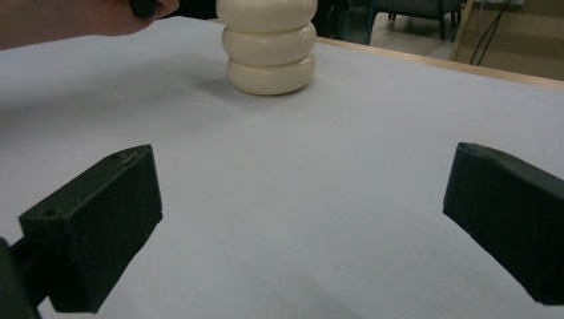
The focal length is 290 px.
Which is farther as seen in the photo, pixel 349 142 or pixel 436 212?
pixel 349 142

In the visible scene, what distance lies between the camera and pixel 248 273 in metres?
0.149

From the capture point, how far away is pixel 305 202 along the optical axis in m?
0.189

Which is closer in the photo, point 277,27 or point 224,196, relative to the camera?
point 224,196

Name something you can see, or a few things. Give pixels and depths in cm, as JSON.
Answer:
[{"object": "cup", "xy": [270, 45], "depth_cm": 28.3}]

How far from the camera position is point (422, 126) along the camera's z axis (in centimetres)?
25.8

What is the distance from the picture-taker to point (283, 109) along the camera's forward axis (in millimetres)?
292

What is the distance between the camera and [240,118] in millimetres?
280

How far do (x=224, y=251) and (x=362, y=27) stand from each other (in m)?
2.312

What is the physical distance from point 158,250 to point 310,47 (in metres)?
0.243

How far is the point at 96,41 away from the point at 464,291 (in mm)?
636

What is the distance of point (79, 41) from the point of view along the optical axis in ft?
1.707

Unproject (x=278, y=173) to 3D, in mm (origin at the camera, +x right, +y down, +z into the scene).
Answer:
(-2, 10, 213)

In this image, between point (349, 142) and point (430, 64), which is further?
point (430, 64)

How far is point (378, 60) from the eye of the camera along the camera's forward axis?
0.402 metres

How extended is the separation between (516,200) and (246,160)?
0.180 metres

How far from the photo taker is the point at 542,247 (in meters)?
0.063

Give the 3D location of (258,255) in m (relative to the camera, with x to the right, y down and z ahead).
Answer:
(-0.012, 0.052, 0.158)
